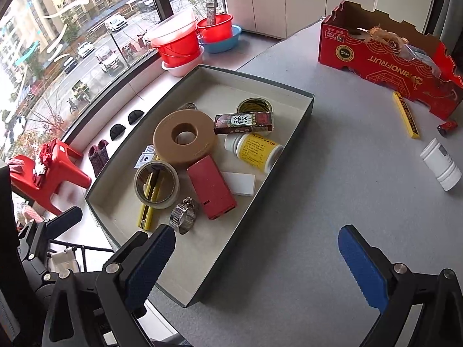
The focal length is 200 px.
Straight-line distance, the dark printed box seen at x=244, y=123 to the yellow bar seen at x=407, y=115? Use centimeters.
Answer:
26.1 cm
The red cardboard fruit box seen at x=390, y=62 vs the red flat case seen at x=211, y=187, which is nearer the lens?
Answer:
the red flat case
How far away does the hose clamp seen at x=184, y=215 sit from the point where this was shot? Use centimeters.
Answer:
18.4 cm
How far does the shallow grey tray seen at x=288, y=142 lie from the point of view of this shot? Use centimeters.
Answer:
21.3 cm
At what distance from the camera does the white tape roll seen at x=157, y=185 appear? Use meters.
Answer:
0.219 m
